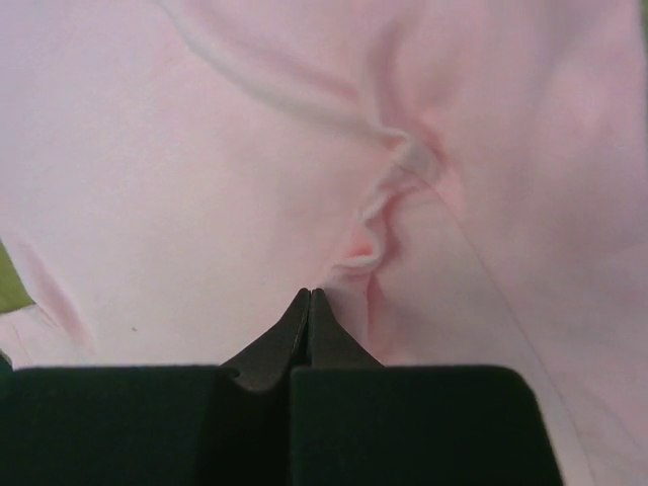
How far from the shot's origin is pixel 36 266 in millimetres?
255

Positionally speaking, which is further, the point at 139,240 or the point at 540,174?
the point at 139,240

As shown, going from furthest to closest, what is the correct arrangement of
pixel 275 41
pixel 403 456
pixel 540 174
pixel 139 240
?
pixel 139 240, pixel 275 41, pixel 540 174, pixel 403 456

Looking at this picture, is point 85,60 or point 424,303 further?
point 85,60

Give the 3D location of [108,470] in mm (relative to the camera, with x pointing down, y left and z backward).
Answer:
(17, 16, -30)

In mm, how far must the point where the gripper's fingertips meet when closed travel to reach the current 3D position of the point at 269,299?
44

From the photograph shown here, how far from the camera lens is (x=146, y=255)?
21.3cm

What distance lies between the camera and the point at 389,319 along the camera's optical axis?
0.529 feet

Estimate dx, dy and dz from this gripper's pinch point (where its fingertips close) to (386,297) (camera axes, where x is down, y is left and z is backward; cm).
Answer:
(0.1, -2.9, -0.9)

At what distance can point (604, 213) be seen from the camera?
122 millimetres

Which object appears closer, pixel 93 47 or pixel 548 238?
pixel 548 238

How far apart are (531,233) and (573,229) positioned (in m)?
0.012

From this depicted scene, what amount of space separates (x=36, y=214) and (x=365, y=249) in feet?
0.688

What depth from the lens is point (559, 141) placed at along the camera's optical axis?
0.123 m

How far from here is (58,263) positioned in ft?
0.804

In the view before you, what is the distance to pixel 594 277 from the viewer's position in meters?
0.128

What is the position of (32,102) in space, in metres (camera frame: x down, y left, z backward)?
(-0.078, 0.159, -0.214)

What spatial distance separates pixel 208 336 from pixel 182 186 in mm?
79

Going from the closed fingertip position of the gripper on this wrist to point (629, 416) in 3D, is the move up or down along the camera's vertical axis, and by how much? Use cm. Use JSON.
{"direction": "down", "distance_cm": 4.0}

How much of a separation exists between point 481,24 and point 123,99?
160 mm

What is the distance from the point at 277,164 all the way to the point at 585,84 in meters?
0.109

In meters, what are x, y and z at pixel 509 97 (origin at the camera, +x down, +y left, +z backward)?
(-0.047, -0.058, -0.125)

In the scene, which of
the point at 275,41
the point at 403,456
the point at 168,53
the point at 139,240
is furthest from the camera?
the point at 139,240

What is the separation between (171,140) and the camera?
185mm

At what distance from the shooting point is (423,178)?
0.138m

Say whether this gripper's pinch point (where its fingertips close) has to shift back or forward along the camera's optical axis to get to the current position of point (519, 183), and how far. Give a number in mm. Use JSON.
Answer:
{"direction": "back", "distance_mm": 20}

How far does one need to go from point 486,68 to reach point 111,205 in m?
0.190
